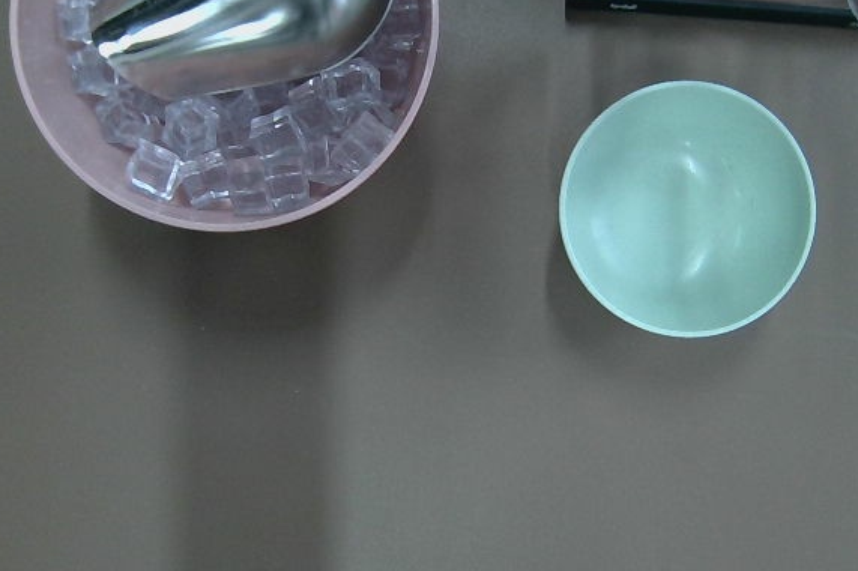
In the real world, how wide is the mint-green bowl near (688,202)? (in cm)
13.7 centimetres.

